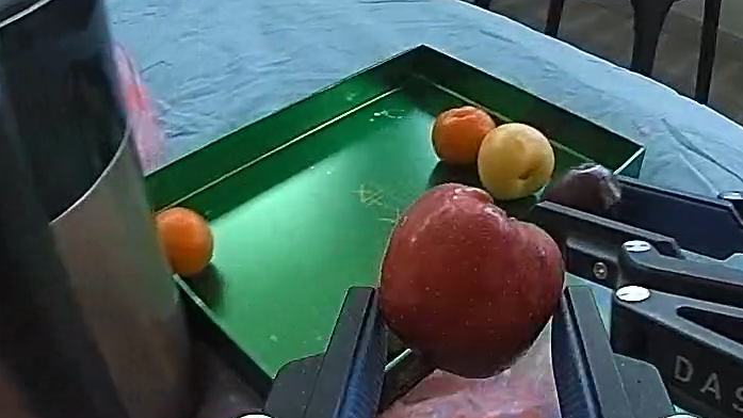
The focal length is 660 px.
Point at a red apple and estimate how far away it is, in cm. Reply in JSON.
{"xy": [471, 291], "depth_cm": 10.1}
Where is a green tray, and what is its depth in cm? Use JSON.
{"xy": [311, 214], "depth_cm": 42.2}
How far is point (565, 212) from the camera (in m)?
0.191
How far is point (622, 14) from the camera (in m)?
2.132
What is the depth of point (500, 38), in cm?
64.3
